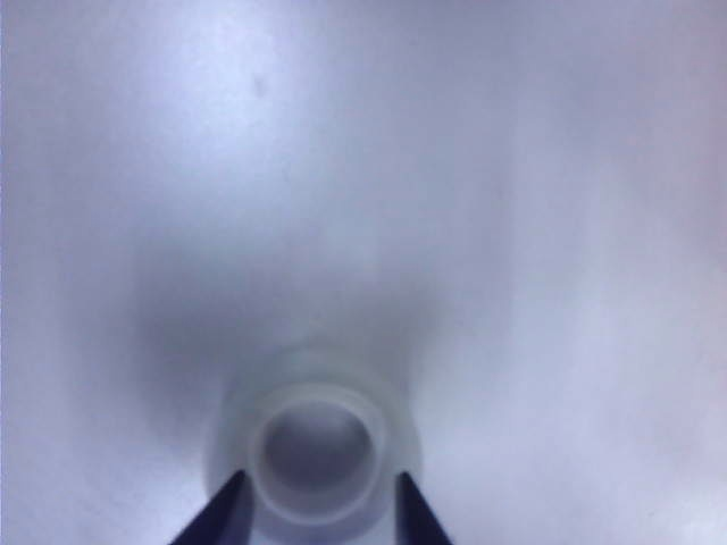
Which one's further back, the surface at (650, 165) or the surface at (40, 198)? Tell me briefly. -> It's the surface at (650, 165).
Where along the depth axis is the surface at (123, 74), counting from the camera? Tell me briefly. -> 11.5 centimeters or so.
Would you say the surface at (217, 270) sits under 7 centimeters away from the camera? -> no
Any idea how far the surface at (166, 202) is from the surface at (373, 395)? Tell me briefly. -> Just about 6.9 centimeters.
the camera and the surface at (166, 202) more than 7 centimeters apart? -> yes
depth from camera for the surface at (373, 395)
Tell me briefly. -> The surface at (373, 395) sits about 13.2 centimeters away.
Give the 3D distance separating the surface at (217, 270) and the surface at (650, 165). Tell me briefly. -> About 11.6 centimeters apart.
